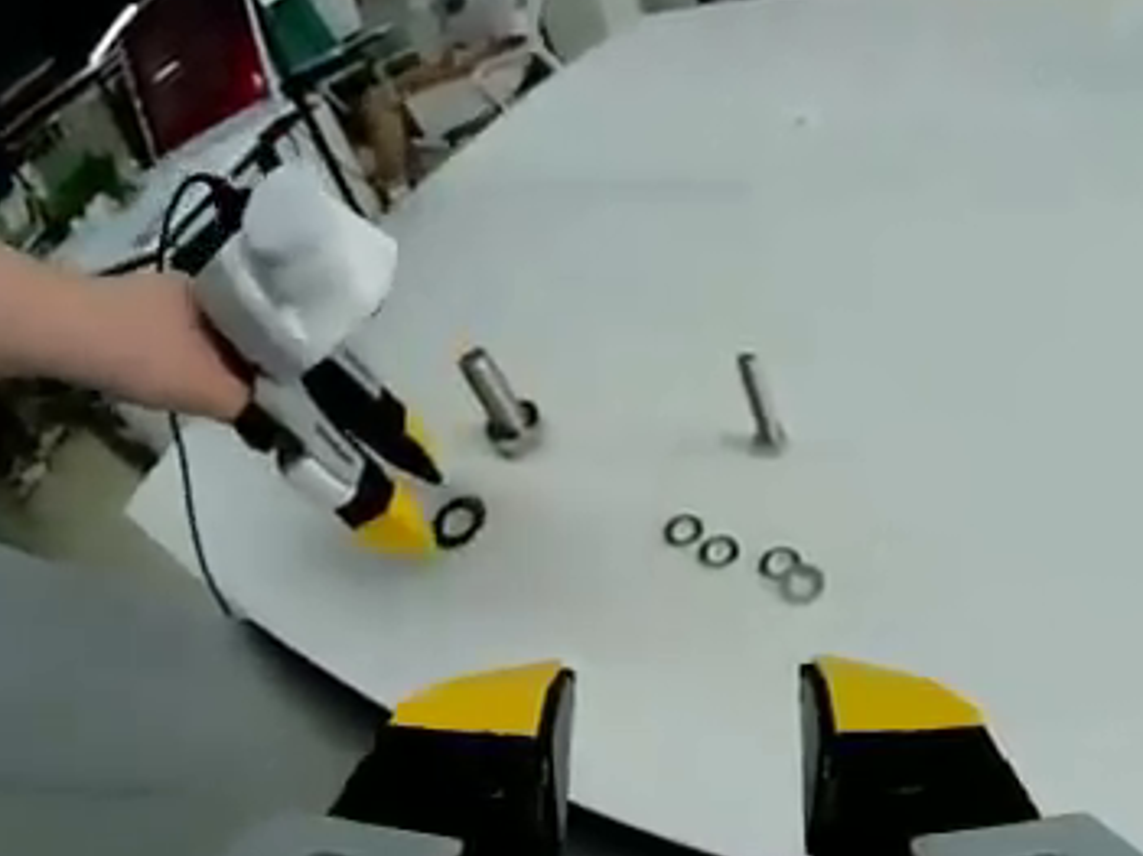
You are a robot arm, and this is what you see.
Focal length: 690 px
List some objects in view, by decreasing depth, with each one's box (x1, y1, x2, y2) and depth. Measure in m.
- metal bolt: [459, 348, 541, 456]; 0.394 m
- black ring: [433, 495, 488, 550]; 0.376 m
- metal bolt: [736, 352, 785, 456]; 0.342 m

